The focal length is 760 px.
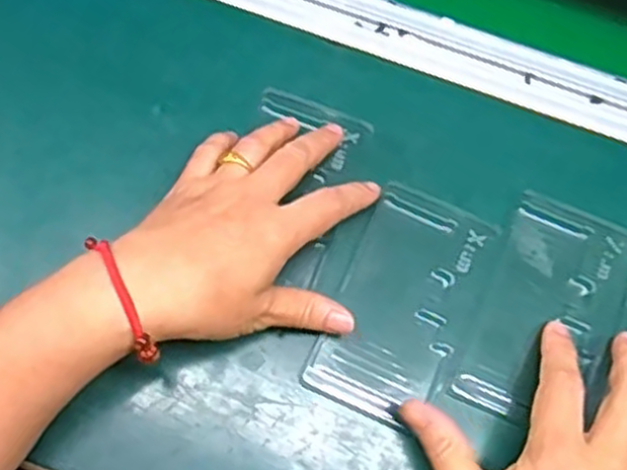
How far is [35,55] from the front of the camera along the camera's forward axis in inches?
18.02

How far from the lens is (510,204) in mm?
448

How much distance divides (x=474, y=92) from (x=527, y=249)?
106 millimetres

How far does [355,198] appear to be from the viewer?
0.41 m

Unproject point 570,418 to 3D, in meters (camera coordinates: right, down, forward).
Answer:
(0.126, 0.090, 0.385)

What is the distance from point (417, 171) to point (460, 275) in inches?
2.60

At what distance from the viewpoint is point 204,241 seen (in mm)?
361

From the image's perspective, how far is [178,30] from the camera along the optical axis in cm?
47.2

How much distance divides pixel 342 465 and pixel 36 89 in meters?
0.28

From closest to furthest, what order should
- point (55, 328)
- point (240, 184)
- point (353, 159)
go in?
point (55, 328)
point (240, 184)
point (353, 159)

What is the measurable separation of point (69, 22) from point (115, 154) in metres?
0.10

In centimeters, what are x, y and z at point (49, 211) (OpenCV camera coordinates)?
(-15.3, -1.4, 43.0)

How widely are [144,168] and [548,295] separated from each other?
24.2 cm

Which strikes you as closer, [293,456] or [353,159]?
[293,456]

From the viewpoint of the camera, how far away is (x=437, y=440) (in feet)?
1.25

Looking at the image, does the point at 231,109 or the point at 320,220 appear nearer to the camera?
the point at 320,220

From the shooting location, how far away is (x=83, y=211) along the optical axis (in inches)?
17.00

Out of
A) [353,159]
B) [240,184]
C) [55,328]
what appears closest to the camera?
[55,328]

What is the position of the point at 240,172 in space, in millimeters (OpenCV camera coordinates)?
(-39, -33, 399)

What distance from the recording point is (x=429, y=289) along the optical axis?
432 millimetres

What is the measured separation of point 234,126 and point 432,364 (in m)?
0.18

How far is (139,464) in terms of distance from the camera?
0.39 m
